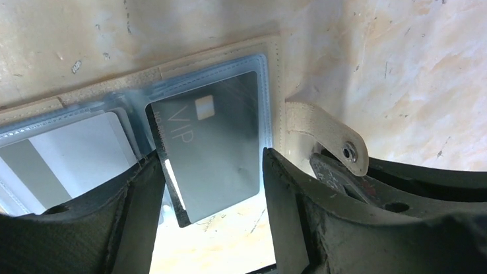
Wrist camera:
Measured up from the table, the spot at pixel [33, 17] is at 0.0cm.
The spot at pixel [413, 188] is 6.1cm above the table.
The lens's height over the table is 12.2cm.
